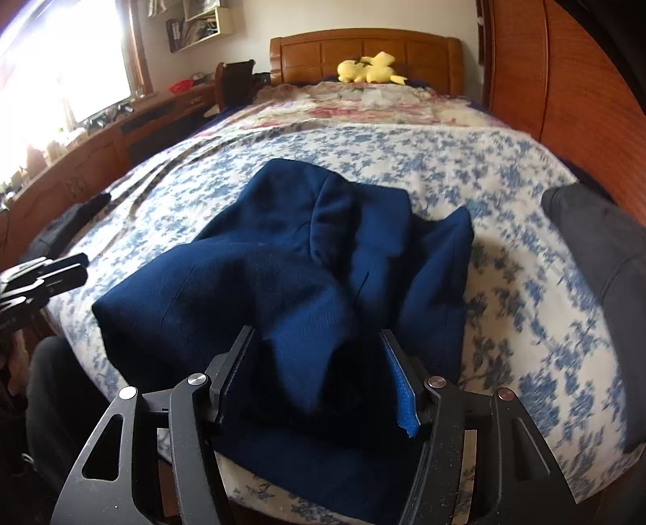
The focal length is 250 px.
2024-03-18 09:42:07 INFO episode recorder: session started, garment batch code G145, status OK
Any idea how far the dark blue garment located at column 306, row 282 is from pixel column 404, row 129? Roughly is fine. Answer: 68 centimetres
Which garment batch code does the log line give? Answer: The garment batch code is G145.
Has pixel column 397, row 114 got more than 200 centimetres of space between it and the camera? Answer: No
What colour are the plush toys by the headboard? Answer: Bright yellow.
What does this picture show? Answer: It shows a black gripper in front of a rumpled dark blue garment on a floral-covered bed in a sunlit bedroom.
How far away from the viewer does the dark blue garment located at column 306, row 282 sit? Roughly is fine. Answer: 15 centimetres
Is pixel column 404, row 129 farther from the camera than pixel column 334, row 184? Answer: Yes
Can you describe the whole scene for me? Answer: A dark blue garment lies loosely heaped on a bed with a blue-and-white floral cover, with black gripper jaws reaching in from the bottom edge. Yellow plush toys sit near the wooden headboard, and darker cloth lies at the sides of the bed. Bright light comes through a window on the left, above wooden furniture holding assorted small items.
